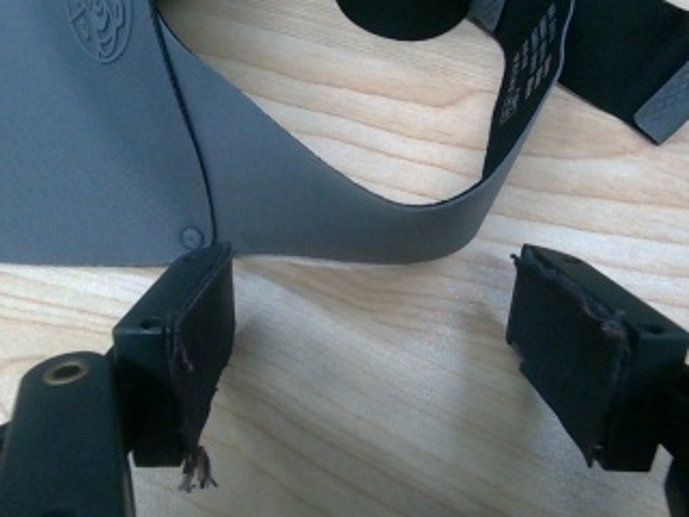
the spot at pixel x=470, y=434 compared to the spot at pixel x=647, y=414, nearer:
the spot at pixel x=647, y=414
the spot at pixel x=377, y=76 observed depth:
150 mm
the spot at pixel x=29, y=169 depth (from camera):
109 mm
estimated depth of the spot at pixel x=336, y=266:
117 mm
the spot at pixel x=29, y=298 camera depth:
110 mm
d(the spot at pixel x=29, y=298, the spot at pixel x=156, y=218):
37 mm
